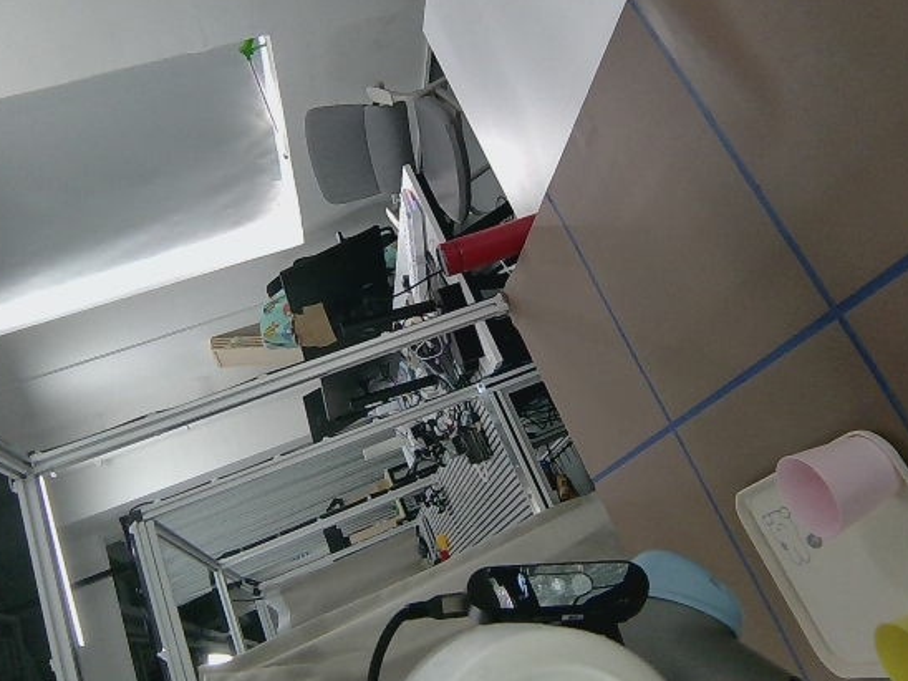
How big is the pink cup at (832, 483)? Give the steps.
Real size ~ 10.0 cm
Edges: (788, 508), (886, 453)
Apparent size = sqrt((886 - 788)**2 + (508 - 453)**2) = 112 px
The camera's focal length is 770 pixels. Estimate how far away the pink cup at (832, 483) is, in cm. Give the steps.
Distance = focal length * real size / apparent size = 770 * 10.0 / 112 = 68.8 cm
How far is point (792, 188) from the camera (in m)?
0.697
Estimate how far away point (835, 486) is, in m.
0.647
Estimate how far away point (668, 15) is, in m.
0.781
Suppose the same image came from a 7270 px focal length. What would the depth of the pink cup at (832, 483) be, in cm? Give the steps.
Distance = focal length * real size / apparent size = 7270 * 10.0 / 112 = 649.1 cm
